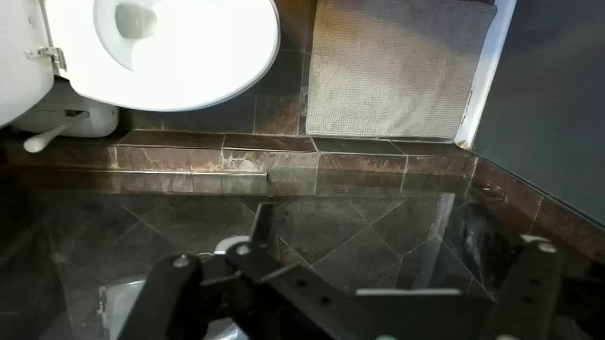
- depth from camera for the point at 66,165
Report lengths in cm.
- 100.6 cm
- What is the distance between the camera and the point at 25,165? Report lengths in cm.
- 99.3 cm
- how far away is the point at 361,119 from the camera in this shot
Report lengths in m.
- 1.199 m
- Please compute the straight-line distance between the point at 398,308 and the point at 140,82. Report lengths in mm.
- 830 mm
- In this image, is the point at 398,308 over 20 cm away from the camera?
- nope
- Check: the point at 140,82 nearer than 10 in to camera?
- nope
